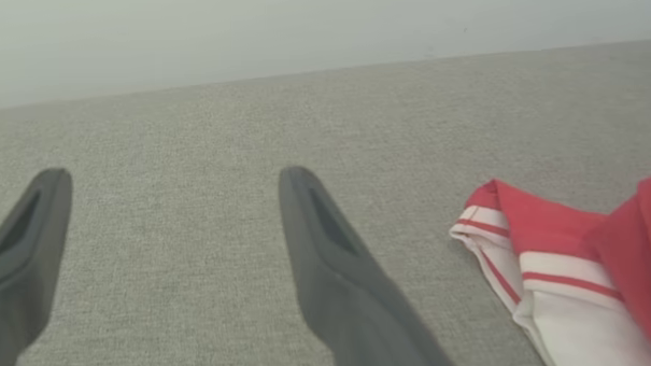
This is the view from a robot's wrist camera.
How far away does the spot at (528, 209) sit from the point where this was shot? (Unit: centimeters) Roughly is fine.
27 cm
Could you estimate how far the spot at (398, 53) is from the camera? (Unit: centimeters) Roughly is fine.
69 cm
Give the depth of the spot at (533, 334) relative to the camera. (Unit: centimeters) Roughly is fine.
25 cm
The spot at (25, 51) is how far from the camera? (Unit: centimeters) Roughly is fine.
59 cm
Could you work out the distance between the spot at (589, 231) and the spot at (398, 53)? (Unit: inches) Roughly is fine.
18 in
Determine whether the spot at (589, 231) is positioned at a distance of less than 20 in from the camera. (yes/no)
Yes
